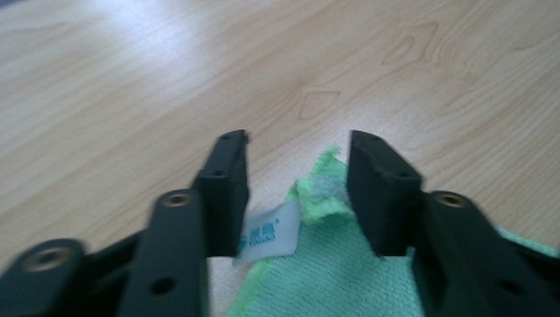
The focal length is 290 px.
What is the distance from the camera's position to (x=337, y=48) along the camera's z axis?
7.46 inches

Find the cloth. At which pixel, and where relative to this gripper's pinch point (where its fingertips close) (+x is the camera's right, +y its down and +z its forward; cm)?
[330, 278], offset (1.7, 5.5, 1.2)

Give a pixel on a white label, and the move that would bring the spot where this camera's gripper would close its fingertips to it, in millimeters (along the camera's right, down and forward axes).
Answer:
(267, 231), offset (-10, 32, 1)

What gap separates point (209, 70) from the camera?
0.590ft

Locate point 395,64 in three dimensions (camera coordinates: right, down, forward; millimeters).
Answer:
(74, -60, 182)

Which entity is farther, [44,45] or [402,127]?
[44,45]

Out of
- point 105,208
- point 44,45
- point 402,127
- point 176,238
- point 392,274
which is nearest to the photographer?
point 176,238

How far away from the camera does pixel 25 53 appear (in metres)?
0.187

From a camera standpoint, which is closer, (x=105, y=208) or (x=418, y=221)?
(x=418, y=221)

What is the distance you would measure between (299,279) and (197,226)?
7.0 cm

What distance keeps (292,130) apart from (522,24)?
0.187 meters

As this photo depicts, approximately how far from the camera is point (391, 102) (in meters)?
0.168

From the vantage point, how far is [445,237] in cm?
6.1

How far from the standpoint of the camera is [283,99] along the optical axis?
169mm

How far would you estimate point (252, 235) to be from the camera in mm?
112

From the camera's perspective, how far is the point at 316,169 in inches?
5.68

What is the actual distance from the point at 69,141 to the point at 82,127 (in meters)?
0.010

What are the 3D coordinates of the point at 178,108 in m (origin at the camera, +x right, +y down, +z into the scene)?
(-0.059, -0.029, 0.166)

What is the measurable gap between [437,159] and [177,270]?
14.2 centimetres
